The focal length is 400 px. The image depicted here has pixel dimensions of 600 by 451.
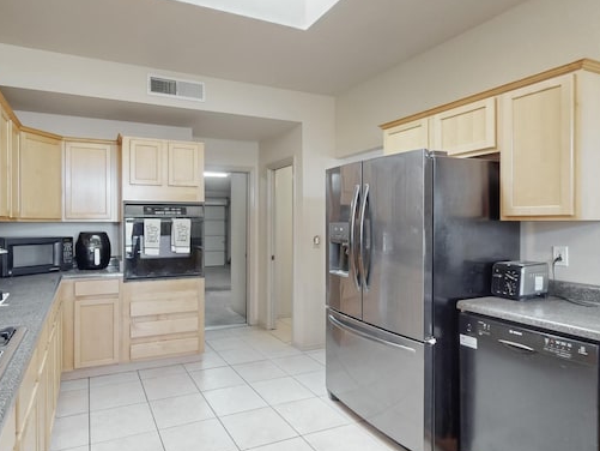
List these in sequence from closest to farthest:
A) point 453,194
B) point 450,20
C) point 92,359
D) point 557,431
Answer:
point 557,431 < point 453,194 < point 450,20 < point 92,359

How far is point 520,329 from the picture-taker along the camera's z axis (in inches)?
79.0

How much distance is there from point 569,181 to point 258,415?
2.36 m

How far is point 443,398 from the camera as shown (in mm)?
2321

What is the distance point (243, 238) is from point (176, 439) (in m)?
3.14

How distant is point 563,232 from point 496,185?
0.44 metres

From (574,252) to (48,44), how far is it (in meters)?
3.87

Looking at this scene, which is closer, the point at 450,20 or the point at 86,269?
the point at 450,20

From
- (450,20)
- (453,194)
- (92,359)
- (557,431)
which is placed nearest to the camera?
(557,431)

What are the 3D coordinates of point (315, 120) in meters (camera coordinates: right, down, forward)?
(0.16, -1.13, 4.32)

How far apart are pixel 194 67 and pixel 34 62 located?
1.27 meters

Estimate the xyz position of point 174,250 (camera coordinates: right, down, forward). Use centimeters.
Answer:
(-120, 23, 372)

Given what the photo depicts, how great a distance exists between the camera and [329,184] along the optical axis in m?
3.09

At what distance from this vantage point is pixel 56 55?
10.2ft

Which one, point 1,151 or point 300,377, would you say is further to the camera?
point 300,377

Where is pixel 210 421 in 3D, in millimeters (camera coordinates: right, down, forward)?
(-613, 1328, 2680)

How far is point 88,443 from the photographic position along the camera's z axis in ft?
7.72

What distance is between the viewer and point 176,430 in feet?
8.38

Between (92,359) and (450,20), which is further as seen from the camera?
(92,359)

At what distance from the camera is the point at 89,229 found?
12.8ft

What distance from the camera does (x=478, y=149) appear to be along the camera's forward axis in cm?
249

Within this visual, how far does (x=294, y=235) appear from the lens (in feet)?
14.1

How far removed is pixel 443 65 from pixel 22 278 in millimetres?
3704
